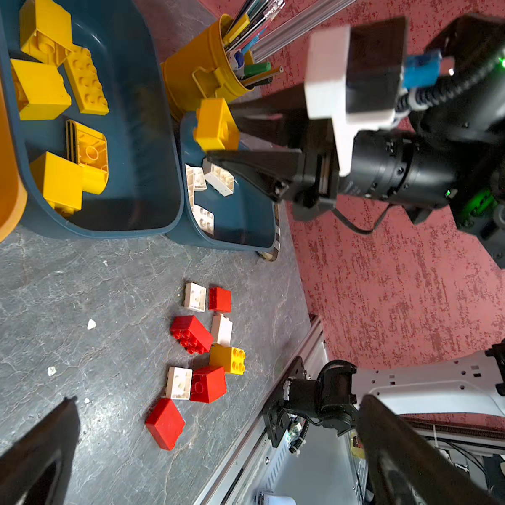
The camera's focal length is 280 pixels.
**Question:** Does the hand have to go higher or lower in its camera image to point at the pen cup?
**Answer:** up

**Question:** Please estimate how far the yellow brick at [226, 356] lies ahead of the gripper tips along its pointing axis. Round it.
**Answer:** 23 centimetres

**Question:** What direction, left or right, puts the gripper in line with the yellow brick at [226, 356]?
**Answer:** right

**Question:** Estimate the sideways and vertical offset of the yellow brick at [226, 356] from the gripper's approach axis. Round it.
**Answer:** right 1 centimetre and down 22 centimetres

